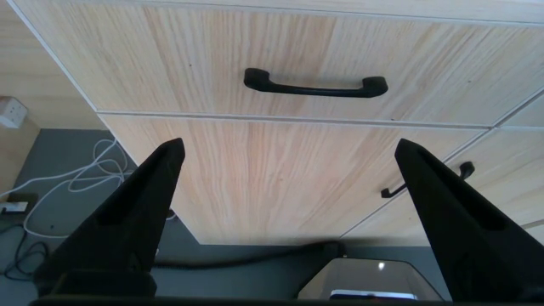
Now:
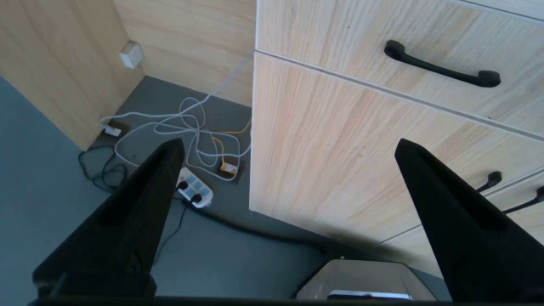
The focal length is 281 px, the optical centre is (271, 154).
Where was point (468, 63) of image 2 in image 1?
[347, 73]
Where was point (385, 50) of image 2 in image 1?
[246, 83]
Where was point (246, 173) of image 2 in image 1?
hidden
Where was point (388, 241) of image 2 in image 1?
[347, 234]
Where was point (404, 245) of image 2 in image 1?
[363, 233]
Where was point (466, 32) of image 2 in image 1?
[328, 44]
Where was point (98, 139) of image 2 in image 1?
[1, 222]
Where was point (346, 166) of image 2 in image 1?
[272, 190]
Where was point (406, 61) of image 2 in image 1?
[276, 90]
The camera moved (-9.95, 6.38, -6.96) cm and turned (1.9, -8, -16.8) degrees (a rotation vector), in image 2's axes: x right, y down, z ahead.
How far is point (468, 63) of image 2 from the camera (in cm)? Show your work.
Same point in image 1: (347, 73)
Lens distortion: small
Without the rotation = (347, 73) rotated by (-1.9, 8, 16.8) degrees = (410, 111)
Disparity in x = 410 - 468 = -58 px
Pixels from centre = 410 - 271 = 139 px
Depth = (focal length * move right - pixels from centre * move ahead) / disparity = (281 * (-9.95) - 139 * (-6.96)) / (-58) = (-2795.95 - (-967.44)) / (-58) = -1828.51 / (-58) = 31.5 cm
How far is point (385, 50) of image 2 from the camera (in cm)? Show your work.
Same point in image 1: (246, 83)
Lens distortion: small
Without the rotation = (246, 83) rotated by (-1.9, 8, 16.8) degrees = (305, 94)
Disparity in x = 305 - 385 = -80 px
Pixels from centre = 305 - 271 = 34 px
Depth = (focal length * move right - pixels from centre * move ahead) / disparity = (281 * (-9.95) - 34 * (-6.96)) / (-80) = (-2795.95 - (-236.64)) / (-80) = -2559.31 / (-80) = 32.0 cm
